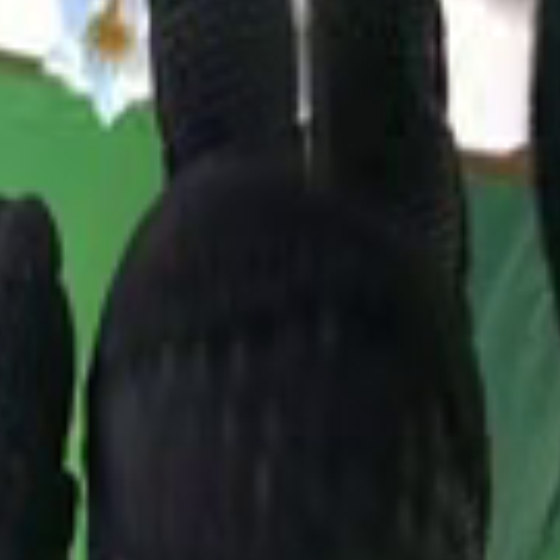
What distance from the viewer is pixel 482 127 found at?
1.047 feet

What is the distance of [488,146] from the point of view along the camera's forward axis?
13.34 inches

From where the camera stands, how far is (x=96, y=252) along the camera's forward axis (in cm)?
117.7

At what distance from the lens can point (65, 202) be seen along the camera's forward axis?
1.176 metres

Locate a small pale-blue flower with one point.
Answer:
[102, 28]

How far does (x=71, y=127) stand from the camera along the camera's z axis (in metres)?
1.178
